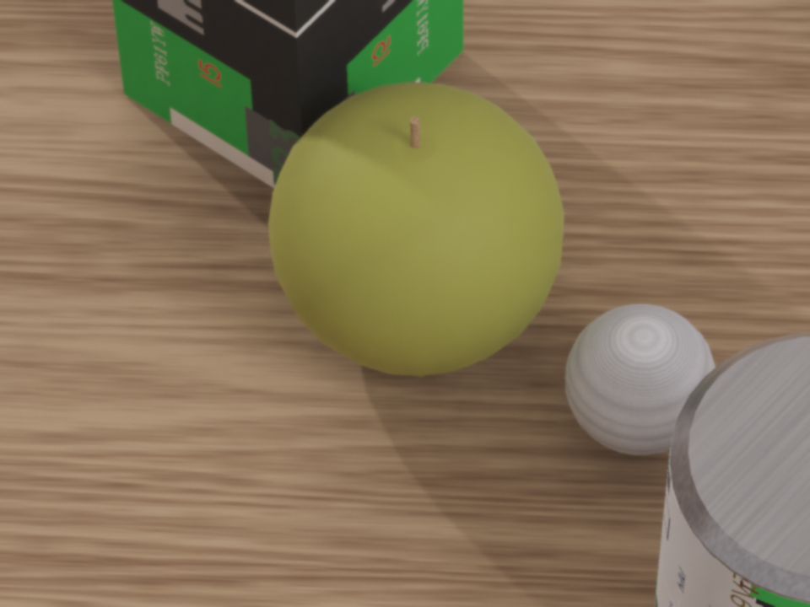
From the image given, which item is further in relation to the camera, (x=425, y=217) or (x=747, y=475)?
(x=425, y=217)

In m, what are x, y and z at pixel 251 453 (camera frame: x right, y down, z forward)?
(-0.041, 0.040, 0.894)

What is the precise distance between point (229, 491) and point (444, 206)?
0.10 meters

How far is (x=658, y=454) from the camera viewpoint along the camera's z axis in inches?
35.11

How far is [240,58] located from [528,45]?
0.348 feet

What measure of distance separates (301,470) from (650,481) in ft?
0.30

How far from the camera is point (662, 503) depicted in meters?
0.88

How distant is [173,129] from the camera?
95.8 cm

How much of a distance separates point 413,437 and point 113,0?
150 mm

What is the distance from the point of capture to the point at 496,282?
2.825 ft

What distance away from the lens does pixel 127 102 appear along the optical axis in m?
0.96

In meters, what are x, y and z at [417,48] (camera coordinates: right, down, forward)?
(0.003, -0.072, 0.945)

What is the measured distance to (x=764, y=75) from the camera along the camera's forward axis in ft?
3.17

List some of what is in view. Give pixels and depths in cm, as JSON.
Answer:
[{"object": "ball", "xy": [634, 376], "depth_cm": 86.2}]

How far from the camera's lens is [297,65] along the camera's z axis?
88.9 cm

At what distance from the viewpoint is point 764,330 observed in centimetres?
91.5

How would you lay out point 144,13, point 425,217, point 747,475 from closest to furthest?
point 747,475 < point 425,217 < point 144,13

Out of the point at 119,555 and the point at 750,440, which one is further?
the point at 119,555
